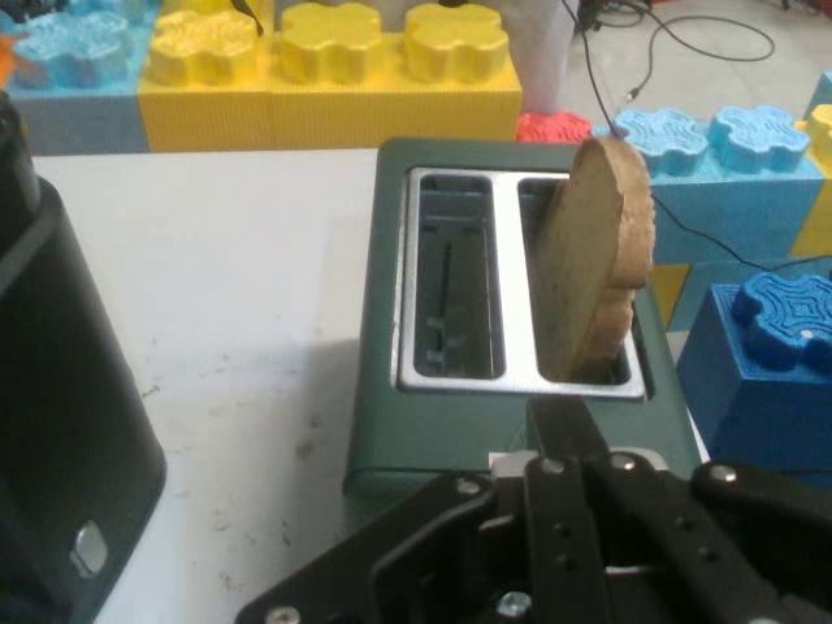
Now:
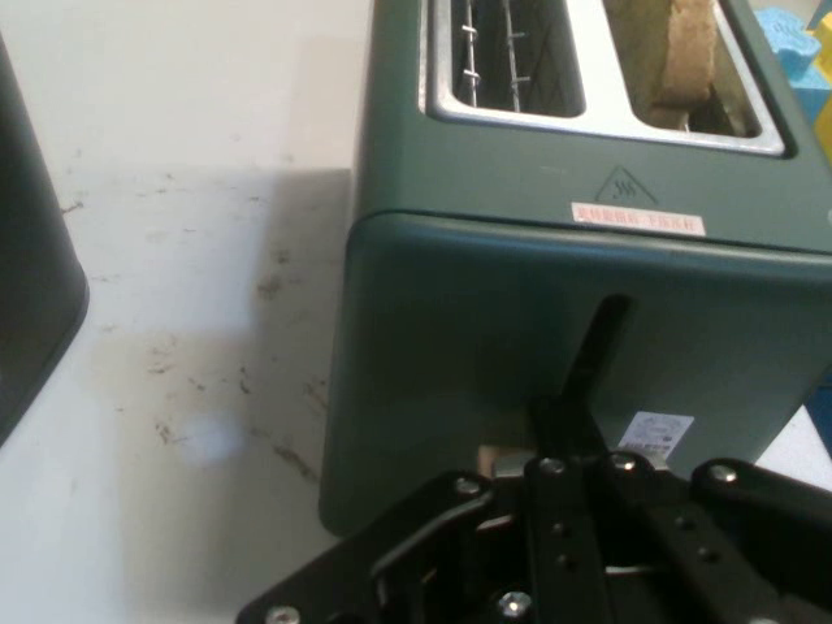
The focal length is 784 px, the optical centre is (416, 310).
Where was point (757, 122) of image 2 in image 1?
[628, 372]
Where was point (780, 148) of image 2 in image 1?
[642, 392]
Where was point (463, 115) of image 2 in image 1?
[420, 386]
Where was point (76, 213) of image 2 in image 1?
[154, 396]
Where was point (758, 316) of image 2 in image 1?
hidden
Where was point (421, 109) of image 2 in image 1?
[392, 384]
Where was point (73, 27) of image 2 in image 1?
[144, 227]
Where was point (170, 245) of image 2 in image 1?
[227, 417]
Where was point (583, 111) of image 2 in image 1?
[504, 373]
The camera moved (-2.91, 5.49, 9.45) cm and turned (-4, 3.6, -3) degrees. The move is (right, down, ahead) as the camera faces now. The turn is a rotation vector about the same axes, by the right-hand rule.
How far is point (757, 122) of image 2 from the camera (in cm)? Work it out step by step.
Match in image 1: (628, 372)
Lens distortion: small
With the camera's turn undone = (628, 372) rotated by (4, -3.6, 3) degrees = (573, 326)
Parallax in y = 326 - 122 = 204 px
Pixels from centre = 326 - 310 = 16 px
Depth = (focal length * move down - pixels from centre * move ahead) / parallax = (784 * 5.49 - 16 * 9.45) / 204 = (4304.16 - 151.2) / 204 = 4152.96 / 204 = 20.4 cm
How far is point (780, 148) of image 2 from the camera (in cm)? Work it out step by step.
Match in image 1: (642, 392)
Lens distortion: small
With the camera's turn undone = (642, 392) rotated by (4, -3.6, 3) degrees = (585, 346)
Parallax in y = 346 - 148 = 198 px
Pixels from centre = 346 - 310 = 36 px
Depth = (focal length * move down - pixels from centre * move ahead) / parallax = (784 * 5.49 - 36 * 9.45) / 198 = (4304.16 - 340.2) / 198 = 3963.96 / 198 = 20.0 cm
